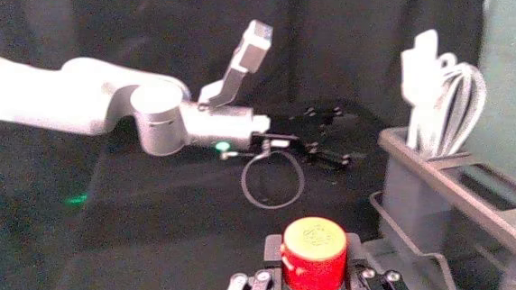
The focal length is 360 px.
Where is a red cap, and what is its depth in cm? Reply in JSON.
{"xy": [313, 249], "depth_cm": 14.9}
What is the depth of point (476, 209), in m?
0.249
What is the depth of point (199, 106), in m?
0.440
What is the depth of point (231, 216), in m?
0.483
